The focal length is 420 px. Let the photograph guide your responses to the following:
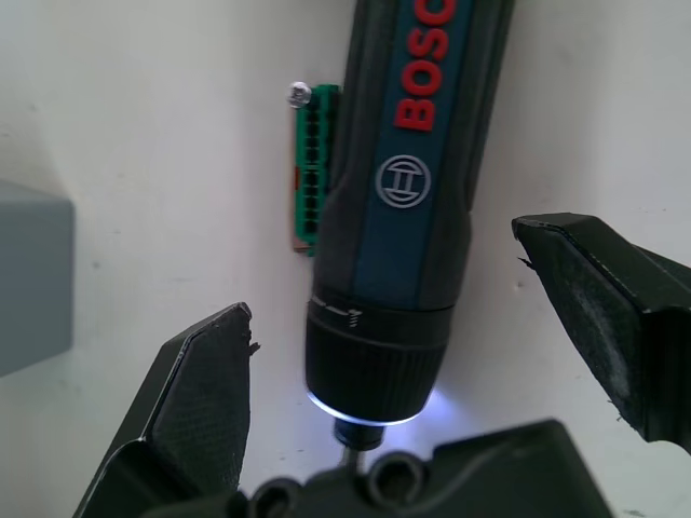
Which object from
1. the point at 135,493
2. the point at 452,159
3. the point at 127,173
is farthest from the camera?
the point at 127,173

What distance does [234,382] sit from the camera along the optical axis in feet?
0.302

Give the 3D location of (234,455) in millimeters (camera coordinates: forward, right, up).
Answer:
(82, -22, -39)

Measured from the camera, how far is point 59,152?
0.170 m

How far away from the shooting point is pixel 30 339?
16.8cm

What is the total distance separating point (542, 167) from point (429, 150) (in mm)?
41

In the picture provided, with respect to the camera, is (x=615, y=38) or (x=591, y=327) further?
(x=615, y=38)

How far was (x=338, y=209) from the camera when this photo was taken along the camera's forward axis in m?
0.105

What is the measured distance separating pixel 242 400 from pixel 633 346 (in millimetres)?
75

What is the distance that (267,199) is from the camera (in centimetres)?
14.4

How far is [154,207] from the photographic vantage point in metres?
0.159

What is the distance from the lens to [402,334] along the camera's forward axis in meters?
0.104

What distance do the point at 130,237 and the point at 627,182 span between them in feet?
0.552

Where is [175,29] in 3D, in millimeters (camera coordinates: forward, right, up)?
(148, -60, 81)

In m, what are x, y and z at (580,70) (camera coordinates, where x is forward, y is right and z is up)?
(0.111, 0.063, 0.050)

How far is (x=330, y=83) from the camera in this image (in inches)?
5.19

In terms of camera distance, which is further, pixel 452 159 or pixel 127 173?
pixel 127 173

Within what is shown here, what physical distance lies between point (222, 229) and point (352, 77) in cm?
7.4

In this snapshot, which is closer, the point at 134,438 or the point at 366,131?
the point at 134,438

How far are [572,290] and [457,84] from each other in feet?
0.163

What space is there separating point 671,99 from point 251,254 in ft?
0.424

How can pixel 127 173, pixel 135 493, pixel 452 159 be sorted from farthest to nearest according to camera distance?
pixel 127 173 → pixel 452 159 → pixel 135 493

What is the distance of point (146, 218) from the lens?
16.1cm
